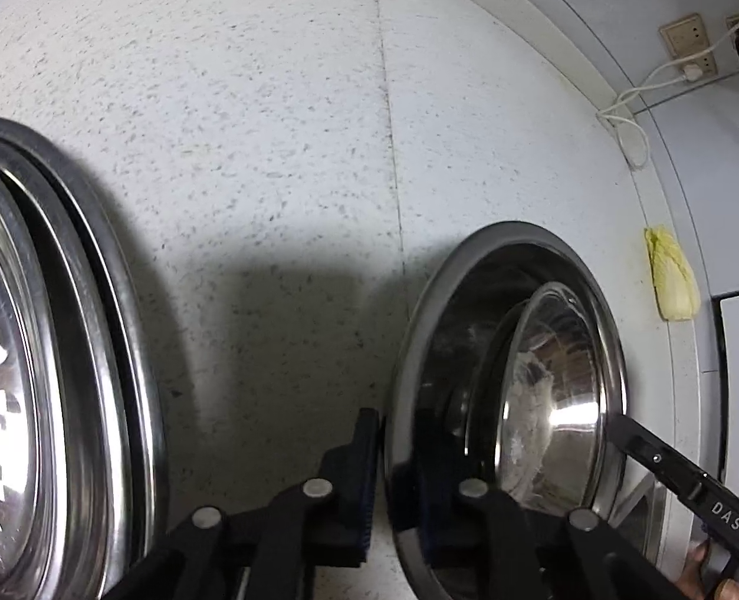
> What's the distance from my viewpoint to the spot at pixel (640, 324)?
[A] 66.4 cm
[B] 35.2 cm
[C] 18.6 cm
[B]
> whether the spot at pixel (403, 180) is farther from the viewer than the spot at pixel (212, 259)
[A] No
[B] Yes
[B]
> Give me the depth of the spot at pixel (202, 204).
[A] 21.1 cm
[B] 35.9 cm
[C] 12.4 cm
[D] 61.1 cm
[C]
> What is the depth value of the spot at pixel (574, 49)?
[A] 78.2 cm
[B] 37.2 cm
[B]
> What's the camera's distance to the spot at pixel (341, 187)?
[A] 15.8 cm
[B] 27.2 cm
[A]
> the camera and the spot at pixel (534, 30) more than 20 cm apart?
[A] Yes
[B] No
[A]
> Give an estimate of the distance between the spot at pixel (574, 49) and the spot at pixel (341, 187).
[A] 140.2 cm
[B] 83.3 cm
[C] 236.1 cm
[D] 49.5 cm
[D]
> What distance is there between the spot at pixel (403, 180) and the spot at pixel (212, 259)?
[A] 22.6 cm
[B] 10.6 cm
[B]
